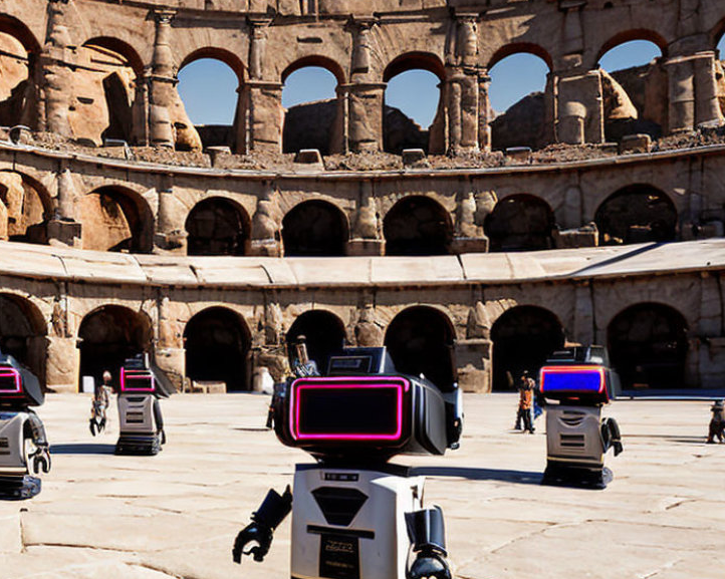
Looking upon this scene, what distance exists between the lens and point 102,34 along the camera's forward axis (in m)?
29.7

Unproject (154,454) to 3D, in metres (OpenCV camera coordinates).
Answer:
(-2.75, 2.18, 9.32)

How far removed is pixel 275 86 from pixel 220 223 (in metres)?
6.22

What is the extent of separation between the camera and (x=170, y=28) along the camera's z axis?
30.4 metres

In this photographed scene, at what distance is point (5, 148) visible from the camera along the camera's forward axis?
2459 cm

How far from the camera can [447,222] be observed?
2789 cm

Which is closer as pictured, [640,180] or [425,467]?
[425,467]

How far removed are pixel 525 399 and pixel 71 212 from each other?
63.0 ft

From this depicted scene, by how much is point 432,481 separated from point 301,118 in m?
32.9

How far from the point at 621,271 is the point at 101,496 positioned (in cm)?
2046

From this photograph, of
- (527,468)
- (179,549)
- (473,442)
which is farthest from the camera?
(473,442)

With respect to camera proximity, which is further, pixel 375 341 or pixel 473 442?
pixel 375 341

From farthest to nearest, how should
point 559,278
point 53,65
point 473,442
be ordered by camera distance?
point 53,65 → point 559,278 → point 473,442

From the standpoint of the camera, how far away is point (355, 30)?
1219 inches

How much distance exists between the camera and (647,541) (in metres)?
4.54

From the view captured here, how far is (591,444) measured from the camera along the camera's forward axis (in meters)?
6.83

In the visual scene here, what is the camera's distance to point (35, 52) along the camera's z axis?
2872cm

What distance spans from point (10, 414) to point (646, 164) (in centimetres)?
2478

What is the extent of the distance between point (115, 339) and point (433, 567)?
92.9ft

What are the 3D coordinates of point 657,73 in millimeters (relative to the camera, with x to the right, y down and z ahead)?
(13703, -10006, 33253)

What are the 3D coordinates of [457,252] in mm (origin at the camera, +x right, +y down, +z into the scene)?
(3635, -1405, 27164)

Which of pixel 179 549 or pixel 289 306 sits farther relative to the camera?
pixel 289 306

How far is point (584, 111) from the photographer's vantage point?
29259 millimetres
